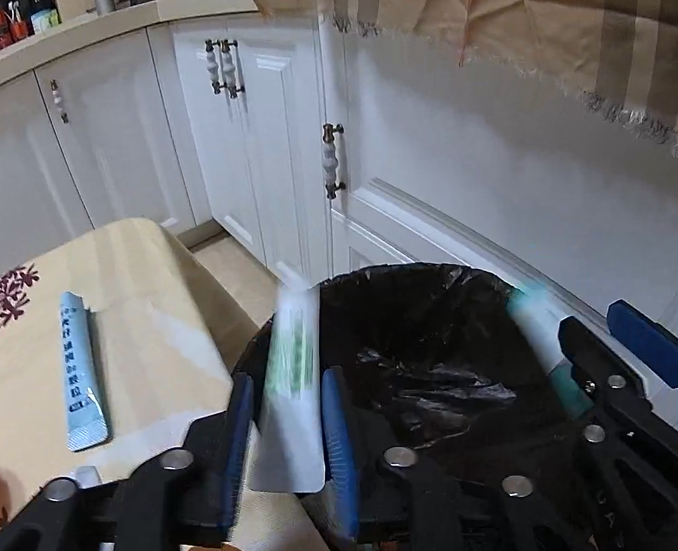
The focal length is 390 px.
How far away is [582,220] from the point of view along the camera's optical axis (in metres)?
0.309

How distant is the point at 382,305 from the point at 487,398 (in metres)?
0.128

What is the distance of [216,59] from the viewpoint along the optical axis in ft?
2.103

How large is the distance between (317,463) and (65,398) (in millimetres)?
127

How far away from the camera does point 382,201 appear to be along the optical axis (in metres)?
0.533

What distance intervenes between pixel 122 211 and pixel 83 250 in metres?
0.855

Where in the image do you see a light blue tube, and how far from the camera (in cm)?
(78, 369), 14.9 cm

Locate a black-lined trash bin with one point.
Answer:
[415,331]

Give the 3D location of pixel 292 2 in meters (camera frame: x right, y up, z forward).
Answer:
(-0.042, 0.314, 0.365)

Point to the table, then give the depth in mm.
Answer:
[154, 268], 216 mm

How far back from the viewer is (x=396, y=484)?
0.236 ft

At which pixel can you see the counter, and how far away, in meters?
(19, 52), 0.527 meters

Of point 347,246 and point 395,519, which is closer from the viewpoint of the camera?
point 395,519

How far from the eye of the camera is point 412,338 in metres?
0.359

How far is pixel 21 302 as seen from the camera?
7.78 inches

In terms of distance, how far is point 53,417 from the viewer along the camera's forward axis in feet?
0.461

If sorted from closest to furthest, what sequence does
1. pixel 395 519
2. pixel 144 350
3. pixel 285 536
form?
pixel 395 519 < pixel 285 536 < pixel 144 350

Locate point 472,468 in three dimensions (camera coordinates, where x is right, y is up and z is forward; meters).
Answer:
(0.115, -0.156, 0.281)

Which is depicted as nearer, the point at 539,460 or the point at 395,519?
the point at 395,519

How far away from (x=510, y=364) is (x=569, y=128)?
0.693 ft

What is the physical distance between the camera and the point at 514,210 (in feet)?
1.213
